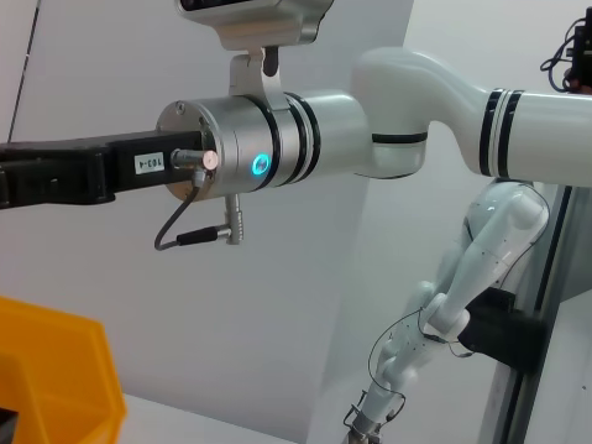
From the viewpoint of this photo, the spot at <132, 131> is 0.83 m away.
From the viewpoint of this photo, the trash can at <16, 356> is 0.41 m away.
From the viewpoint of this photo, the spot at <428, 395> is 2.36 m away.
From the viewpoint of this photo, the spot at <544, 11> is 2.34 m away.
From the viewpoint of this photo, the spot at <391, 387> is 1.88 m away.
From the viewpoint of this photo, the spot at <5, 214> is 0.83 m away.
